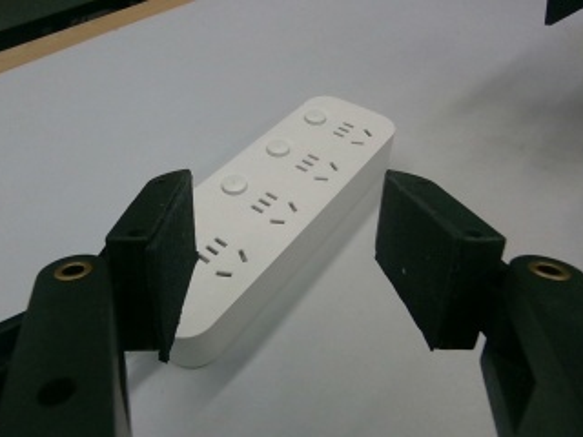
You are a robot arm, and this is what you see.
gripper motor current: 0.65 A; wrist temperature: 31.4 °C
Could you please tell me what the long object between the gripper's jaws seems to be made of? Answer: White plastic
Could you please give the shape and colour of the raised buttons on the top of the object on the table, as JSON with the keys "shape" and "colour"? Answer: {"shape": "round", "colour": "white"}
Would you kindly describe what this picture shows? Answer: A white power strip with sockets and round buttons lies on a pale surface, between the two black jaws of a gripper.
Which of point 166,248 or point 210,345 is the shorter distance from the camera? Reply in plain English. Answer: Weighing point 166,248 against point 210,345 for camera distance, the nearer is point 166,248.
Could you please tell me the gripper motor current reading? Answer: The gripper motor current is 0.65 A.
